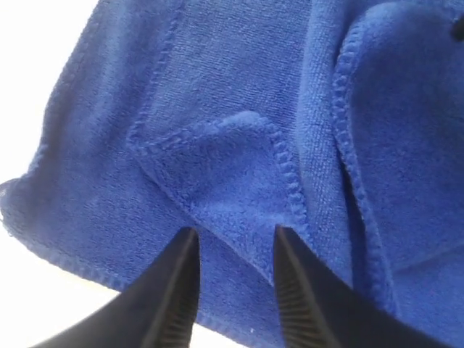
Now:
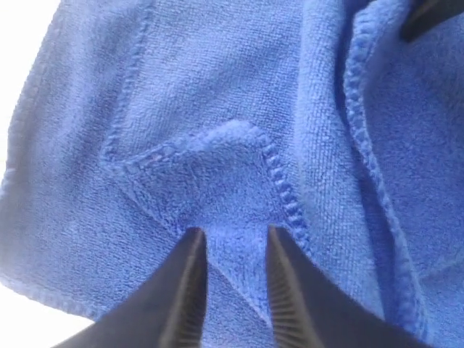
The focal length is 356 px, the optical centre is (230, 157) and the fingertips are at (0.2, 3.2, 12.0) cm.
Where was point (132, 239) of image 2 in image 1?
[146, 215]
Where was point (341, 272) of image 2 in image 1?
[331, 250]
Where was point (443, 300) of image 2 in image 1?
[419, 289]
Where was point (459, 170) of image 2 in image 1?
[443, 176]
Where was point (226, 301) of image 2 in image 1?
[226, 277]
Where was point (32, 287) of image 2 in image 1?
[54, 251]
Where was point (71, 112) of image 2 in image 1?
[102, 98]
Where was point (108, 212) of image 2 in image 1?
[127, 190]
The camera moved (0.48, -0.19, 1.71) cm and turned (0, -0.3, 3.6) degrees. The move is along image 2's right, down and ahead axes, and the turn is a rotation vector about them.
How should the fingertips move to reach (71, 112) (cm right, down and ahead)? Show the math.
Same point in image 1: (102, 98)
Lens distortion: small
With the camera's turn undone = (102, 98) rotated by (0, 0.3, -3.6) degrees = (101, 106)
Disparity in x = 101 - 71 = 30 px
Pixels from centre = 101 - 230 = -129 px
Depth = (focal length · move right - pixels from centre · move ahead) / disparity = (356 · 0.48 - (-129) · 1.71) / 30 = (170.88 - (-220.59)) / 30 = 391.47 / 30 = 13.0 cm
Right of the camera = (x - centre x) · depth / focal length = (71 - 230) · 13.0 / 356 = -5.8 cm
Down from the camera = (y - centre y) · depth / focal length = (112 - 157) · 13.0 / 356 = -1.6 cm
From the fingertips = (right, down, depth) - fingertips = (-5.8, -1.6, 13.0) - (0.2, 3.2, 12.0) = (-6.0, -4.8, 1.0) cm
If I closed now, would that point be between the fingertips? no
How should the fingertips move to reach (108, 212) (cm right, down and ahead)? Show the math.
Same point in image 1: (127, 190)
Lens distortion: small
With the camera's turn undone = (127, 190) rotated by (0, 0.3, -3.6) degrees = (131, 196)
Disparity in x = 131 - 108 = 23 px
Pixels from centre = 131 - 230 = -99 px
Depth = (focal length · move right - pixels from centre · move ahead) / disparity = (356 · 0.48 - (-99) · 1.71) / 23 = (170.88 - (-169.29)) / 23 = 340.17 / 23 = 14.8 cm
Right of the camera = (x - centre x) · depth / focal length = (108 - 230) · 14.8 / 356 = -5.1 cm
Down from the camera = (y - centre y) · depth / focal length = (212 - 157) · 14.8 / 356 = 2.3 cm
From the fingertips = (right, down, depth) - fingertips = (-5.1, 2.3, 14.8) - (0.2, 3.2, 12.0) = (-5.3, -0.9, 2.8) cm
If I closed now, would that point be between the fingertips? no
